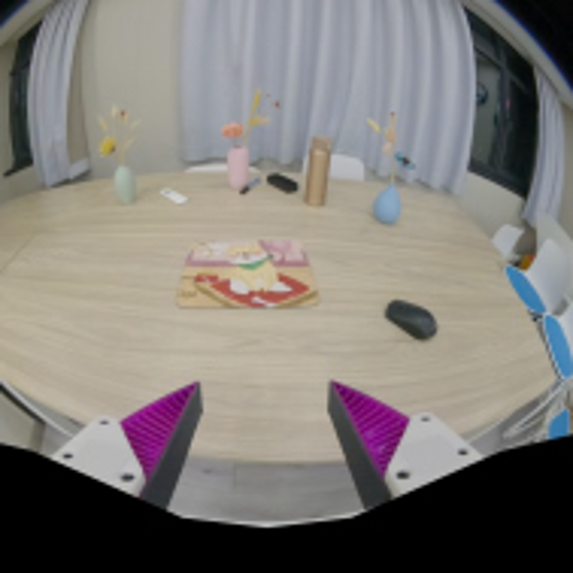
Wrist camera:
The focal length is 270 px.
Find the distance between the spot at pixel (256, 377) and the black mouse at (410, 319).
Approx. 284 millimetres.
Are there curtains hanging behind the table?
Yes, pale curtains hang behind the table.
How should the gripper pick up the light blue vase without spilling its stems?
Grip it gently and keep it upright.
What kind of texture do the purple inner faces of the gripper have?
They are covered in fine parallel ridges.
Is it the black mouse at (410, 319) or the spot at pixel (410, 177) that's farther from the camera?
The spot at pixel (410, 177).
